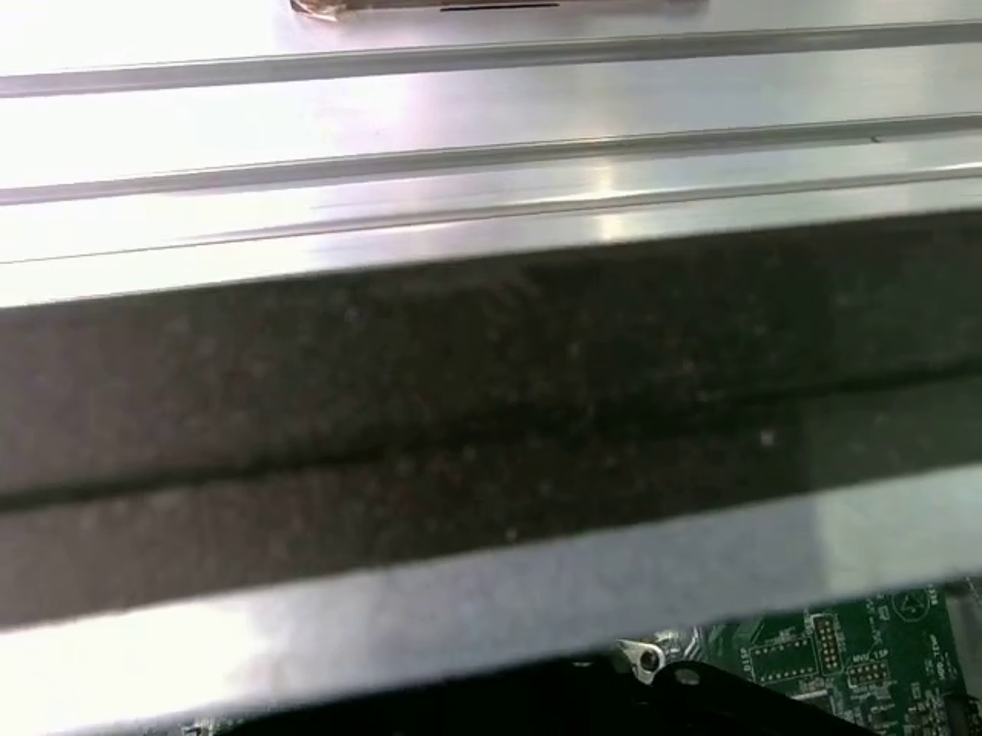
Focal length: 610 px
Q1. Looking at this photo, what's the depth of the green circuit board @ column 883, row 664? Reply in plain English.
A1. From the lens, the green circuit board @ column 883, row 664 is about 7.1 in away.

